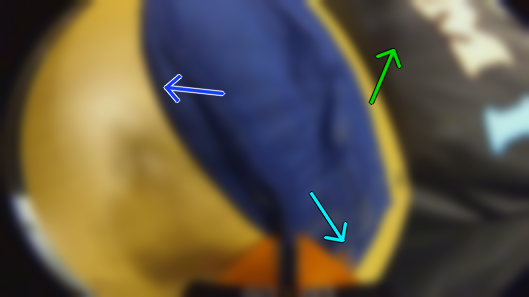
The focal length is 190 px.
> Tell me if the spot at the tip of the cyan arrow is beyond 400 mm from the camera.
no
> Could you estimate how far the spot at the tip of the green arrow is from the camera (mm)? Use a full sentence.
Measured from the camera, the spot at the tip of the green arrow is 428 mm away.
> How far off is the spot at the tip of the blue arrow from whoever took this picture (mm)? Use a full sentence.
The camera's distance to the spot at the tip of the blue arrow comes out to 105 mm.
